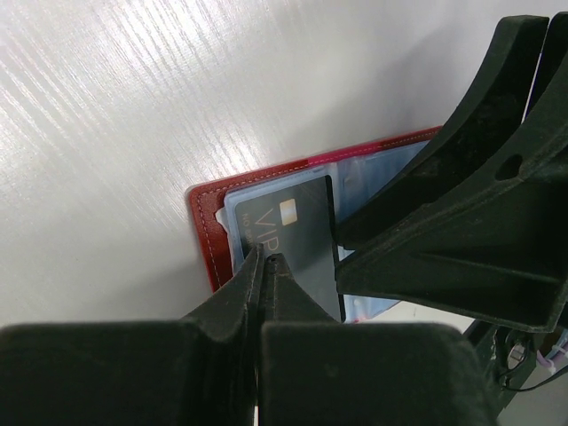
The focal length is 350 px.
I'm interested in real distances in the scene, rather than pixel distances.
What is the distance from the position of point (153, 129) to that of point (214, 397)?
103 mm

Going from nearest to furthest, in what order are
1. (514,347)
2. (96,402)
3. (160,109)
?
(96,402), (160,109), (514,347)

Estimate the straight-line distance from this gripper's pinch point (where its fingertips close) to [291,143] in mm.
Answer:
54

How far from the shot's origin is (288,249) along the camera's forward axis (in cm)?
16.4

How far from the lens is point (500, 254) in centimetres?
12.7

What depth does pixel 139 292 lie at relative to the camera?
13.7 centimetres

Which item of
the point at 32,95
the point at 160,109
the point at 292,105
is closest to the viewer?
the point at 32,95

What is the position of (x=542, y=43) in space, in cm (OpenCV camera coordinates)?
(9.7, -6.5, 13.0)

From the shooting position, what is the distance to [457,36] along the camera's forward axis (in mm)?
202

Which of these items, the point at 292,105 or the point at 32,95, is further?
the point at 292,105

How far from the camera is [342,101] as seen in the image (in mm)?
168

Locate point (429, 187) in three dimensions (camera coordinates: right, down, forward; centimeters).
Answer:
(6.6, -1.4, 16.0)

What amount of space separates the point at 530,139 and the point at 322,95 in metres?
0.088

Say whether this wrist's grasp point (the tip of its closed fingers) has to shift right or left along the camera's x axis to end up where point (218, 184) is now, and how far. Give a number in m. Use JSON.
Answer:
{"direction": "left", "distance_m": 0.021}

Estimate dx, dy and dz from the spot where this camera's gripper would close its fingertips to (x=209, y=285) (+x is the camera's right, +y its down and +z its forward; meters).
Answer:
(-0.027, 0.011, 0.003)

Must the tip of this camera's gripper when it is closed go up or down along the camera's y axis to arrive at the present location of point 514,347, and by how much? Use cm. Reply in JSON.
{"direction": "down", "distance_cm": 10.7}

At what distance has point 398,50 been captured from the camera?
17.9 centimetres

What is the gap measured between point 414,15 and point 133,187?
0.165 meters

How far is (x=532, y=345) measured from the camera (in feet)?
1.162

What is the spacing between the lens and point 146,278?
137 millimetres

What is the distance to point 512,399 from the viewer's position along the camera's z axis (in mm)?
381

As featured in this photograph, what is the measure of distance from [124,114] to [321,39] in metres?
0.091

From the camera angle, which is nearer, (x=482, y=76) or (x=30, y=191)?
(x=30, y=191)

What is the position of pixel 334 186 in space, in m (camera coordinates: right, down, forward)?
(0.024, -0.015, 0.173)

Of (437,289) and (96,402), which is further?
(437,289)

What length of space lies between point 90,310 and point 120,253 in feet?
0.078

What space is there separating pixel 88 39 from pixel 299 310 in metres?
0.107
